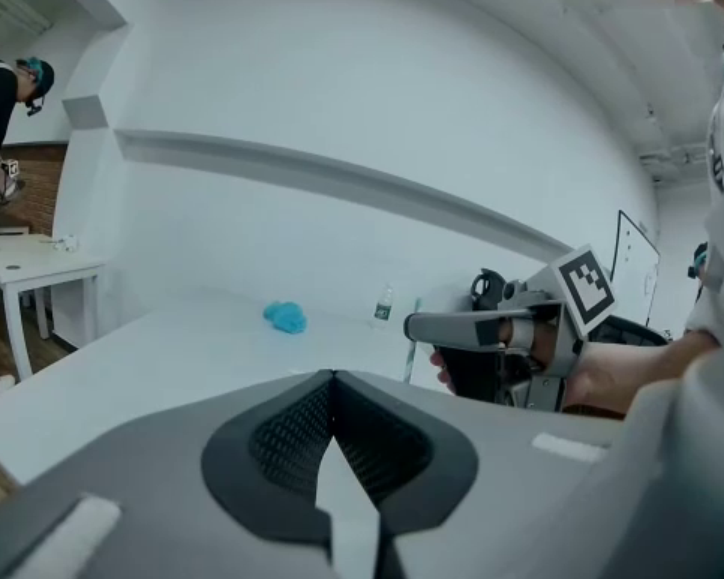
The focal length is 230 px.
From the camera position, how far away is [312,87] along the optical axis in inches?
32.91

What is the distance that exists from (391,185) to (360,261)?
0.446 meters

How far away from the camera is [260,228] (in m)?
1.060

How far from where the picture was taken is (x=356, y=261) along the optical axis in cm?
119.8

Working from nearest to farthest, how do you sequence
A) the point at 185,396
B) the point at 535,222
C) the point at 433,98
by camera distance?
the point at 185,396 → the point at 433,98 → the point at 535,222

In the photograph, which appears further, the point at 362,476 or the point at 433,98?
the point at 433,98

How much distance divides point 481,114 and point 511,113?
0.895ft

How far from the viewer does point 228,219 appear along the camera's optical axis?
101.6 cm

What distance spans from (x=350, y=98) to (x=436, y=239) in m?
0.885

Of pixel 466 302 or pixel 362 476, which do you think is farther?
pixel 466 302

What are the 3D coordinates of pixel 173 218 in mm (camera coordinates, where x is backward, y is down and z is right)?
(-945, -377, -1030)

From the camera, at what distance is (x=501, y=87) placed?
1020mm

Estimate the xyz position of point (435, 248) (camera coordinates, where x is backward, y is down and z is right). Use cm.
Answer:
(-127.5, -23.1, 42.5)

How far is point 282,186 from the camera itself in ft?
3.417

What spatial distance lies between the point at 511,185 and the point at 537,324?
1384mm

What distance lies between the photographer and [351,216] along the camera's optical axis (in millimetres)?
1144

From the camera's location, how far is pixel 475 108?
3.345 feet
